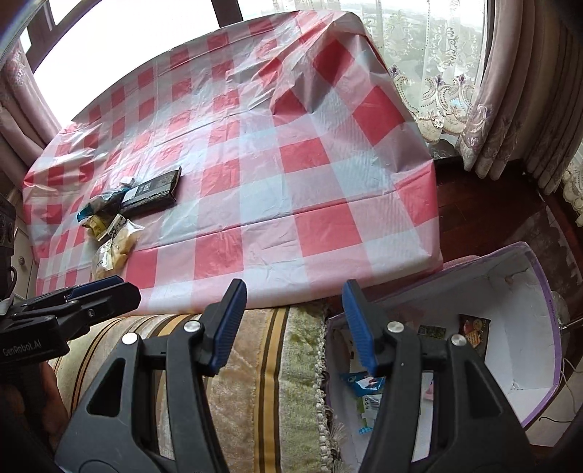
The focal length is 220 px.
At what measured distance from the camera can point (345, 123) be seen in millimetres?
266

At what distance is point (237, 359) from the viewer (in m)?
0.128

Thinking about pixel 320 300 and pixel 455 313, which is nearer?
pixel 320 300

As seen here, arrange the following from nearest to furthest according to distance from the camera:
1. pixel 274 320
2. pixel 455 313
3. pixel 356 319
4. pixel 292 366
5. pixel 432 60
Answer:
1. pixel 356 319
2. pixel 292 366
3. pixel 274 320
4. pixel 455 313
5. pixel 432 60

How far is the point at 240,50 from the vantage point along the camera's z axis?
0.395 metres

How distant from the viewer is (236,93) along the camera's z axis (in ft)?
1.264

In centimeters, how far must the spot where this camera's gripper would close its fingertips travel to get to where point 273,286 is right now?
6.4

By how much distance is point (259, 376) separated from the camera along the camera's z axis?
0.400ft

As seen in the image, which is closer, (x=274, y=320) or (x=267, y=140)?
(x=274, y=320)

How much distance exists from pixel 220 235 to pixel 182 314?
9.3 centimetres

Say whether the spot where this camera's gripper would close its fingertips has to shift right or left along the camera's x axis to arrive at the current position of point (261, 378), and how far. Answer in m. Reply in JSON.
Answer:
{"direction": "left", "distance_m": 0.023}

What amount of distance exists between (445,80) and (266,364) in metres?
1.072

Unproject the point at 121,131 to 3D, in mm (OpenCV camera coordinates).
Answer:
(-470, -256, 429)

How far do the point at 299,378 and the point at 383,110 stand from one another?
0.889ft

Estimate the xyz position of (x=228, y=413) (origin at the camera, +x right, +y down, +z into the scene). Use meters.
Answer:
(-0.040, 0.114, 0.096)

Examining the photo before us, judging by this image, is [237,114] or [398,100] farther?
[237,114]

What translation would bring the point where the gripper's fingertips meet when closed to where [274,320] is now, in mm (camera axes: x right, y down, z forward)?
(-18, 40, 40)

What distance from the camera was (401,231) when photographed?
0.198m

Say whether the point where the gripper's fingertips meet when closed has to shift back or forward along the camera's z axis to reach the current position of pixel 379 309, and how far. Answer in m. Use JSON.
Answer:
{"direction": "back", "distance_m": 0.039}

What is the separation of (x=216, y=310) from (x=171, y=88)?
1.864 ft

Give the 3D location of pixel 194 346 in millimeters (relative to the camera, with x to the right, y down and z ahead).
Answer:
(-36, 44, 67)

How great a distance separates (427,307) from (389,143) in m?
0.232

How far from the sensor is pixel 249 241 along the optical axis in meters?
0.221

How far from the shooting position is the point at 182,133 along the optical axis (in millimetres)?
372

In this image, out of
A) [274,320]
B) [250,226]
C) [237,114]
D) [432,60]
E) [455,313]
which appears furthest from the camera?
[432,60]

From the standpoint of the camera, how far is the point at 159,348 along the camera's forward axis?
6.3cm

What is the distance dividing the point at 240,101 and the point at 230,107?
0.076 feet
